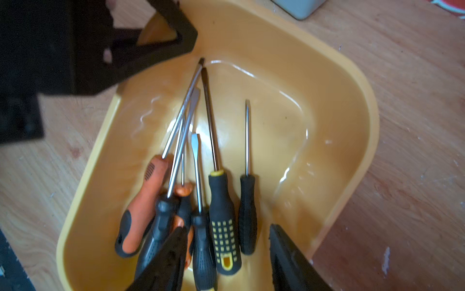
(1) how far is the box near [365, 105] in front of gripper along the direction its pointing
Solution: 3.5 centimetres
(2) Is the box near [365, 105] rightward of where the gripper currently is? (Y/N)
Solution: Y
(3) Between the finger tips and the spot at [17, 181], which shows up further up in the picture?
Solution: the spot at [17, 181]
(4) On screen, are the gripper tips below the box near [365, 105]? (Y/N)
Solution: Y
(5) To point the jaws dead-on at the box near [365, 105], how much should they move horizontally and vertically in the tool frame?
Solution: 8.2 centimetres right, then 6.3 centimetres up
